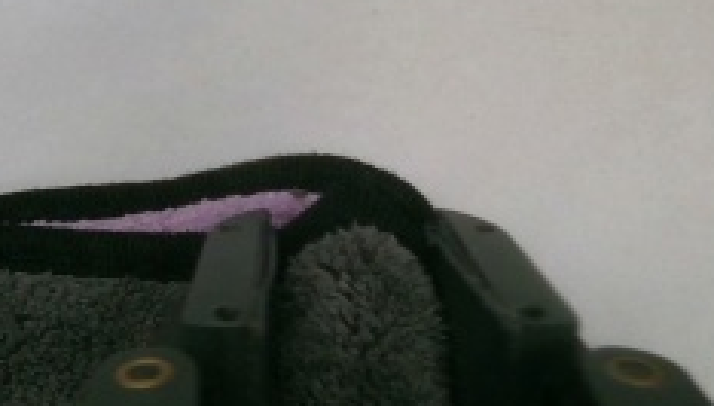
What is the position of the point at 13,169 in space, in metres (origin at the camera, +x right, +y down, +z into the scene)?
(-0.067, -0.007, 0.123)

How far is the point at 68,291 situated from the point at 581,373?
6.9 cm

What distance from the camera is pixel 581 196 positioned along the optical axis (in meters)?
0.133

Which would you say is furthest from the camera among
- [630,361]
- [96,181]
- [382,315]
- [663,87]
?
[663,87]

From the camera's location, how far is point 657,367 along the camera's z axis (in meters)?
0.071

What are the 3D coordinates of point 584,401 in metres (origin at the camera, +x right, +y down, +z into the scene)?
(0.022, 0.020, 0.068)

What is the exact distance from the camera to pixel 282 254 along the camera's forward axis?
3.85 inches

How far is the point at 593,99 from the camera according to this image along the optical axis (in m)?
0.141

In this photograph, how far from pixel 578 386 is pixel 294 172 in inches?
2.22

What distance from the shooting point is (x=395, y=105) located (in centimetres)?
13.7

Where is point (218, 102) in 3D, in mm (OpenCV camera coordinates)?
(-28, -20, 133)

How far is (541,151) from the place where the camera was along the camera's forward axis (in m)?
0.136

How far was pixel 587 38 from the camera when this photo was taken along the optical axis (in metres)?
0.147

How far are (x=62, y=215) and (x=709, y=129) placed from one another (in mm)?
125

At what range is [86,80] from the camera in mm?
133

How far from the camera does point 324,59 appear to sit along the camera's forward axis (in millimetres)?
140

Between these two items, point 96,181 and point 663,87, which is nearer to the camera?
point 96,181

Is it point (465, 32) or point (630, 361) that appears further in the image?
point (465, 32)

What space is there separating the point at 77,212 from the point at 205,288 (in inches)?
1.58

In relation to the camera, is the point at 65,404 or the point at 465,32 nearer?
the point at 65,404

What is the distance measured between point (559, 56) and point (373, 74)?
3.9 cm

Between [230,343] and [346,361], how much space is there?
2.3 centimetres

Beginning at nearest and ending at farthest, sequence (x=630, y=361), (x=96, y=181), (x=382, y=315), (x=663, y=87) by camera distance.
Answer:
(x=630, y=361) < (x=382, y=315) < (x=96, y=181) < (x=663, y=87)
